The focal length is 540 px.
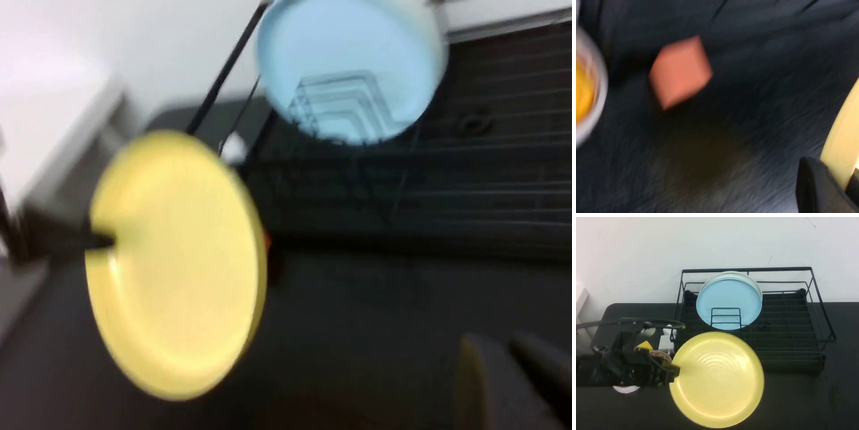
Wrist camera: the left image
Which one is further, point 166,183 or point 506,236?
point 506,236

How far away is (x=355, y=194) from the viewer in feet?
1.873

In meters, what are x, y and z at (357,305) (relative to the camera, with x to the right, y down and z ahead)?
(0.069, 0.073, 0.510)

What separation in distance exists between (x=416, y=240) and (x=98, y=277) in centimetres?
29.3

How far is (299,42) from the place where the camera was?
56.8 centimetres

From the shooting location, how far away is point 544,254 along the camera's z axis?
1.516ft

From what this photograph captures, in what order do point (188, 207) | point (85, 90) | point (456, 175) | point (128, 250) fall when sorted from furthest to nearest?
point (85, 90) > point (456, 175) > point (128, 250) > point (188, 207)

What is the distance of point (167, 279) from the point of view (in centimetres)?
43.0

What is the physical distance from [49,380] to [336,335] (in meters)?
0.341

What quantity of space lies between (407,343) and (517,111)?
26.0 centimetres

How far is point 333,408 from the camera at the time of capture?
466mm

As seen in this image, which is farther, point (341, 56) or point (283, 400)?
point (341, 56)

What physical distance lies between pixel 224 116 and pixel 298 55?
21.4 cm

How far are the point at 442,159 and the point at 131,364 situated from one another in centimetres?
35.2

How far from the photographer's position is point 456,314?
0.466 m

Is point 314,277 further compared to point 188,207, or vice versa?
point 314,277

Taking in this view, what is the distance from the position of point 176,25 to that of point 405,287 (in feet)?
1.818

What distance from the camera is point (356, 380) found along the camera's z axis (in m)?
0.471

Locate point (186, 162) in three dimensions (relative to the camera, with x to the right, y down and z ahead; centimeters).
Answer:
(-7.1, -4.7, 39.4)

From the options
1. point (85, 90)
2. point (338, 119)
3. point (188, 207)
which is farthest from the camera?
point (85, 90)

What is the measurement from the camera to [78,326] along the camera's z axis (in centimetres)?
64.6

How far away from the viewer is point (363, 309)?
505mm

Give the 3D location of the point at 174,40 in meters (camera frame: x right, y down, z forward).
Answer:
(-0.169, -0.291, 0.847)
